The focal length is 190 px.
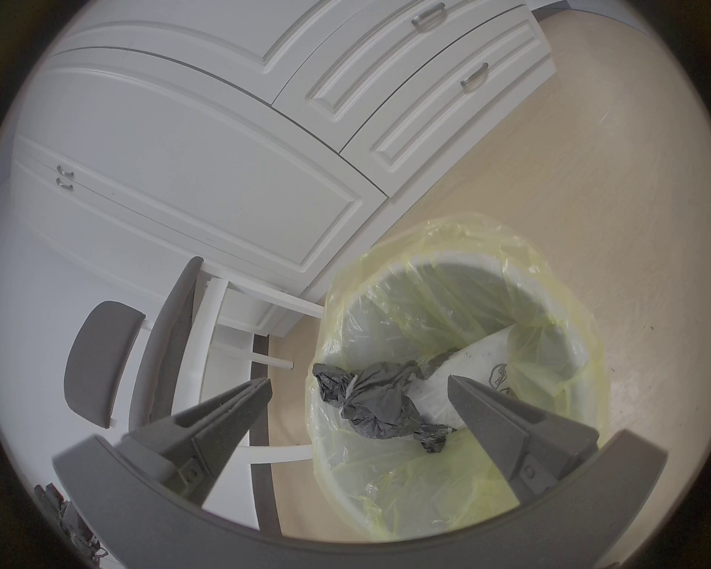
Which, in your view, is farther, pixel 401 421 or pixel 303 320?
pixel 303 320

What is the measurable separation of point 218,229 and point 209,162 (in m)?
0.183

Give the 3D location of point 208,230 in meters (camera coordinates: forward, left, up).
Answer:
(0.441, 0.408, 0.150)

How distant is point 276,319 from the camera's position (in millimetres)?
785

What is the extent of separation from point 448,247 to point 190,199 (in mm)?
575

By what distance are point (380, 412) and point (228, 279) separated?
15.93 inches

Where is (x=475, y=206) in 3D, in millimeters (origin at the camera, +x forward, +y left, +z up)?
(379, -275, 179)

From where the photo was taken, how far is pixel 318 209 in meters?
0.486

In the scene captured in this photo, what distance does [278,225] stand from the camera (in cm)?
49.2

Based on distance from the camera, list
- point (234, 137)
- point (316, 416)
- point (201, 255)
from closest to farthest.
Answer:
point (316, 416), point (234, 137), point (201, 255)

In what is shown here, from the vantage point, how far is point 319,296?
0.748 m

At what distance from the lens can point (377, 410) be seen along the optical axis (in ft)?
0.386

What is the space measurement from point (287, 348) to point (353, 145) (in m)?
0.820

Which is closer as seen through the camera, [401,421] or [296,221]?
[401,421]

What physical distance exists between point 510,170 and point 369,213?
0.379 m

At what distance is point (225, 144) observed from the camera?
0.312 m

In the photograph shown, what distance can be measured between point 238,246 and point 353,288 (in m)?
0.476

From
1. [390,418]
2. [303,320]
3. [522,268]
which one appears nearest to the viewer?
[522,268]

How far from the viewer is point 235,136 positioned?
0.308 m

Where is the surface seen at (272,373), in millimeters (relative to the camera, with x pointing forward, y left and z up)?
(874, 419, -447)

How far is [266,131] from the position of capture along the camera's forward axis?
0.320 metres

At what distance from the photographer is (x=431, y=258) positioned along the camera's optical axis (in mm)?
141

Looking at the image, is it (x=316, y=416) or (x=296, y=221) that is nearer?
(x=316, y=416)
